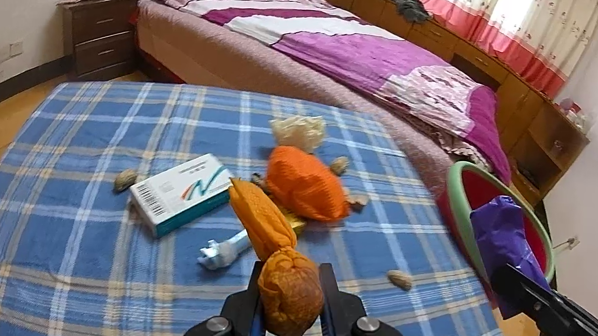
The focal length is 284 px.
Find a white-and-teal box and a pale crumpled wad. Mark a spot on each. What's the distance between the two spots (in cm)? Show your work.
White-and-teal box: pixel (183, 193), depth ≈ 23.1 cm
Pale crumpled wad: pixel (298, 131), depth ≈ 31.3 cm
Difference in the image plane ≈ 12.2 cm
Depth difference = 31.3 - 23.1 = 8.2 cm
Total distance = sqrt(difference in the image plane^2 + depth difference^2) = sqrt(12.2^2 + 8.2^2) = 14.7 cm
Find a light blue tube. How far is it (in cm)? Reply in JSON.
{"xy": [224, 248], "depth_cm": 20.7}
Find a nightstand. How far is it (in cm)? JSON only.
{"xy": [97, 32], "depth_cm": 106.9}
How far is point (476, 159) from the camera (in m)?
0.664
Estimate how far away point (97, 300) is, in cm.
16.0
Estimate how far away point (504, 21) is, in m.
2.026
